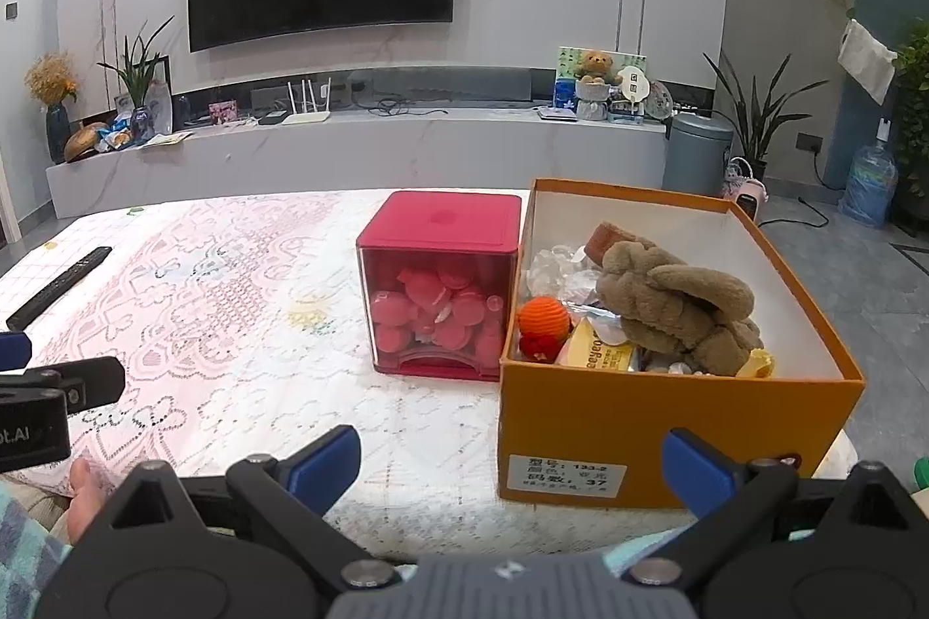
Query: If the photo were flipped vertically, which side would the brown plush toy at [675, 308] be on, left or right?
Result: right
Query: If the two objects were slid sideways until they lined up along the camera's line of sight, which would be blocked from view, the orange shoebox or the orange knitted ball?
Result: the orange knitted ball
Query: If the camera may only move in a straight line, which of the orange shoebox or the orange knitted ball is the longer trip to bump?
Result: the orange knitted ball
